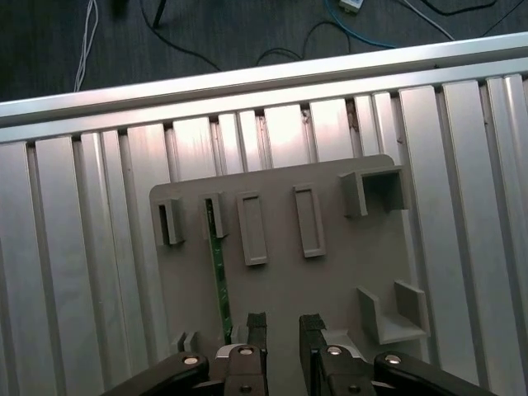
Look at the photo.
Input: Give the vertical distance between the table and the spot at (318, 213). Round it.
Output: roughly 2 cm
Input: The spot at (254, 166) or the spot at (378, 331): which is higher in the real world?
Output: the spot at (378, 331)
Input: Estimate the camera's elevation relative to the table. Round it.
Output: roughly 28 cm
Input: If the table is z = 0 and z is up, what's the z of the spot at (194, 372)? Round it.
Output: roughly 18 cm
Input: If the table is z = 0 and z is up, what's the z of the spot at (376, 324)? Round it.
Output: roughly 4 cm
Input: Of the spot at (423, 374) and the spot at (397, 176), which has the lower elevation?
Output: the spot at (397, 176)
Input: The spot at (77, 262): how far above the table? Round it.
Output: roughly 0 cm
